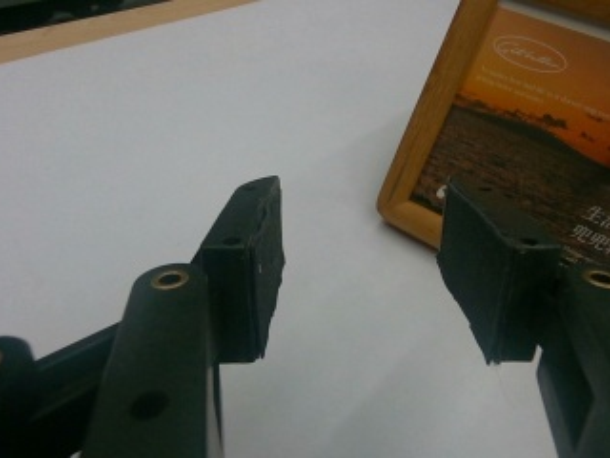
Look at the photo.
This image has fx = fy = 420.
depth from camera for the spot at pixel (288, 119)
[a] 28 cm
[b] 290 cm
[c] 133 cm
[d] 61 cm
[a]
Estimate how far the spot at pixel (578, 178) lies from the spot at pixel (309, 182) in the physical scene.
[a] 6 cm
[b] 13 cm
[b]
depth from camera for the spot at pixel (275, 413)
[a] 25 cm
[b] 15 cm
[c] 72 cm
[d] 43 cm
[b]
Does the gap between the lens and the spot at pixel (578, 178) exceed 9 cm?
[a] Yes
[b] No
[a]
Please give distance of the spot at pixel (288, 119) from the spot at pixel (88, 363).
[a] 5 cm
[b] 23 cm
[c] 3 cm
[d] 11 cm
[b]
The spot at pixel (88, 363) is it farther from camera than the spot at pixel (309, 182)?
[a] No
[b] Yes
[a]
